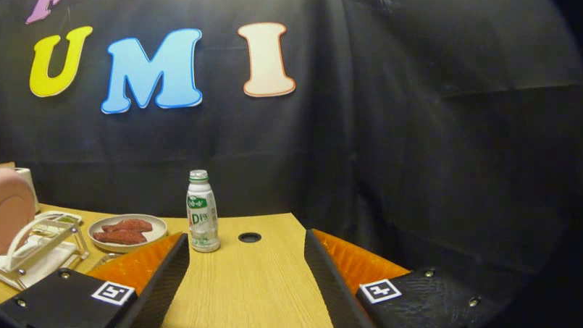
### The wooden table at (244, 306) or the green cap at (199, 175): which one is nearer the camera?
The wooden table

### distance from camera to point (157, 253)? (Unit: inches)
4.2 in

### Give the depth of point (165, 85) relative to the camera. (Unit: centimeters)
59.7 cm

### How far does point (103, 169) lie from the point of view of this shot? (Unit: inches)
22.3 in

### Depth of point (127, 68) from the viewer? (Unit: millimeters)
553 mm

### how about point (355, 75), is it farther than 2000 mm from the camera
No

